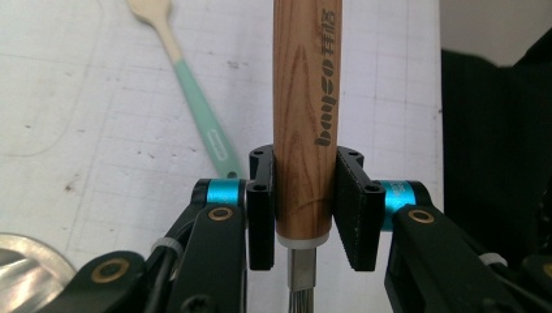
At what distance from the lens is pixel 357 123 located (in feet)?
0.689

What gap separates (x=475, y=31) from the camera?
0.975 metres

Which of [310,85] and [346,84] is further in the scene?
[346,84]

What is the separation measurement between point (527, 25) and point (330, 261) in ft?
4.190

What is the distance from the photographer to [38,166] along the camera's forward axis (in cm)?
19.8

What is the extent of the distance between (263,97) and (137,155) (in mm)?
101

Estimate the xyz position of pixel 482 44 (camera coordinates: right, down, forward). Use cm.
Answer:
(70.8, -38.2, 96.3)

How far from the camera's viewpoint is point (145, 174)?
0.198 m

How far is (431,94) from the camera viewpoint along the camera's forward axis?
21.7cm

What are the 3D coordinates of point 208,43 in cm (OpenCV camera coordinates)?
(-5.4, -8.9, 22.4)

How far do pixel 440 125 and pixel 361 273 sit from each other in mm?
123

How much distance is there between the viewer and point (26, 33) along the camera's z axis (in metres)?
0.223

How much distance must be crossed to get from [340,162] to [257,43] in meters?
0.166

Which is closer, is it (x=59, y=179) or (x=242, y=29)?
(x=59, y=179)

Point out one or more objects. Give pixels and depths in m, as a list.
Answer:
- handle [306,98]: 0.083 m

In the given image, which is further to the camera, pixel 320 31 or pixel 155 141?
pixel 155 141

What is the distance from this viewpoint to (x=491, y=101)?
321 millimetres

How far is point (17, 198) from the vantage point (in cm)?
19.2
